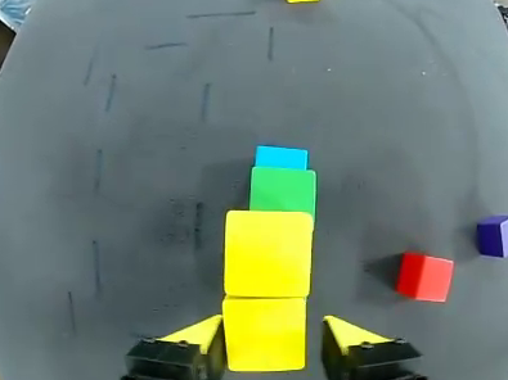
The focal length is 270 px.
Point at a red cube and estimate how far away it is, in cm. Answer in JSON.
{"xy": [425, 275], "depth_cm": 15.8}
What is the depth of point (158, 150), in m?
0.179
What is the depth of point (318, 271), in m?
0.184
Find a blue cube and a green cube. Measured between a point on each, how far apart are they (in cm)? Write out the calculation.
Blue cube: at (268, 154), depth ≈ 15.4 cm
Green cube: at (279, 189), depth ≈ 12.4 cm
Offset in the image plane ≈ 2.4 cm
Depth offset = 15.4 - 12.4 = 3.0 cm
Total distance = sqrt(offset in the image plane^2 + depth offset^2) = sqrt(2.4^2 + 3.0^2) = 3.8 cm
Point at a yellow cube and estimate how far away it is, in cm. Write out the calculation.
Location: (268, 244)
Edges: (268, 211), (268, 297)
Size in pixels = 297 - 211 = 86 px
Real size ≈ 3.1 cm
Depth = focal length * real size / size in pixels = 270 * 3.1 / 86 = 9.7 cm
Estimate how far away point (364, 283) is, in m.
0.185
